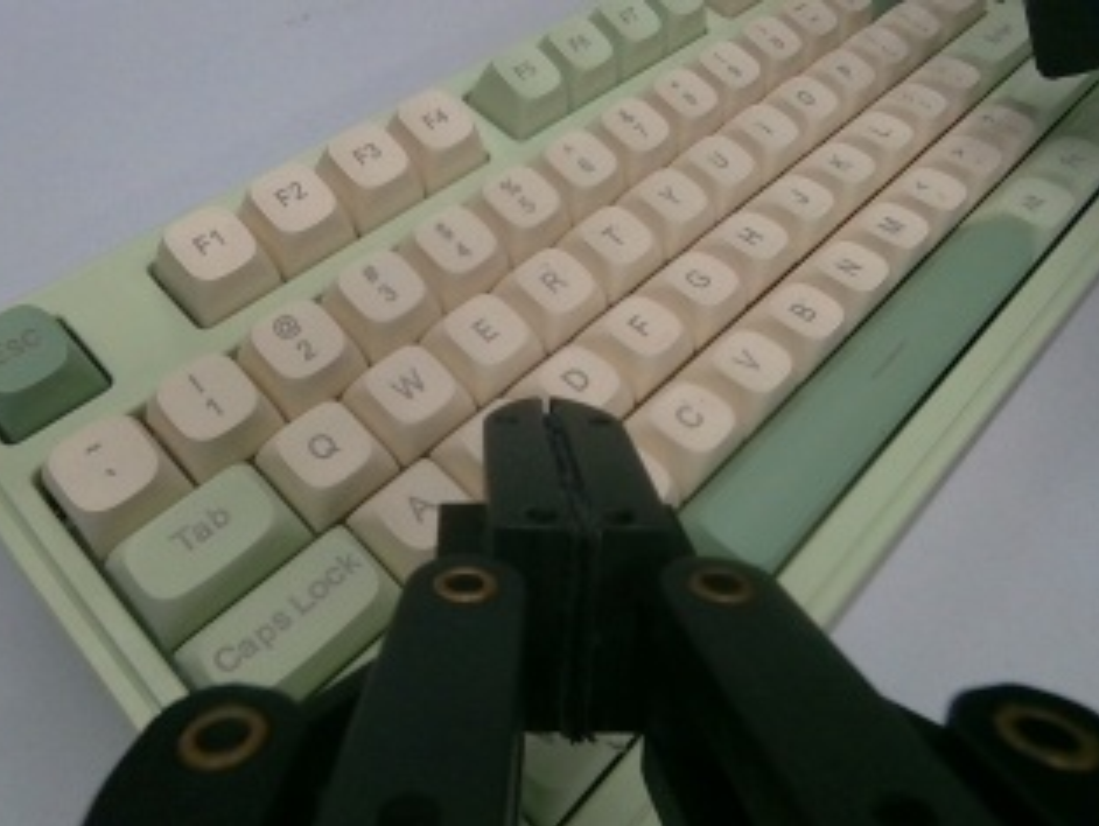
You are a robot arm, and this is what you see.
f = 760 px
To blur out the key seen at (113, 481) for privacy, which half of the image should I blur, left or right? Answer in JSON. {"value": "left"}
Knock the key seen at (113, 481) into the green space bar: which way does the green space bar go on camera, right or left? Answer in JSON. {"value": "right"}
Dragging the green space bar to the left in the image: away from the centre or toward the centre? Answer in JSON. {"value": "toward the centre"}
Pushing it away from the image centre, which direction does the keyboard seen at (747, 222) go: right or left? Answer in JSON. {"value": "right"}
